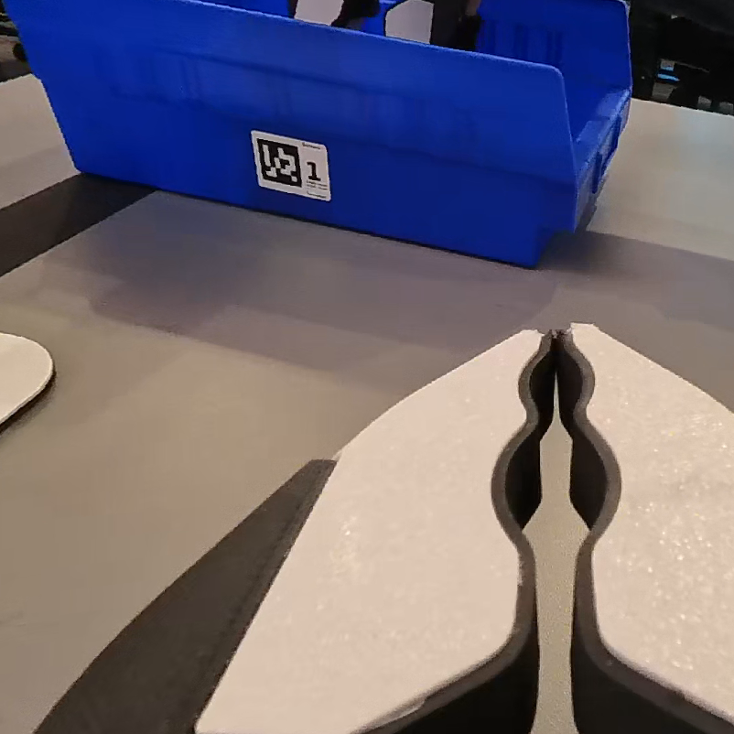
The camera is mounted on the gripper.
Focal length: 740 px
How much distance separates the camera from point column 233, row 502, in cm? The distance from the camera to point column 233, row 502 is 25.3 centimetres.
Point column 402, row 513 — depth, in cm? Along the camera's viewing axis, point column 402, row 513 is 8.7 centimetres out.
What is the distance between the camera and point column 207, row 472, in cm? From the lens, point column 207, row 472 is about 26.4 centimetres away.
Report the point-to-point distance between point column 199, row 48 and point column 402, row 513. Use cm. The straight-line distance between point column 199, row 48 and point column 402, row 513 is 34.7 centimetres.
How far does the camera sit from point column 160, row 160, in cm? Point column 160, row 160 sits 43.8 centimetres from the camera.
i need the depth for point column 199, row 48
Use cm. Point column 199, row 48 is at a depth of 38.3 centimetres.
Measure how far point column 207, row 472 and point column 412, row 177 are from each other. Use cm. The vector from point column 207, row 472 to point column 412, row 177 has a length of 18.6 centimetres.
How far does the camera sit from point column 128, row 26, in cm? Along the camera's viewing axis, point column 128, row 26 is 39.2 centimetres out.
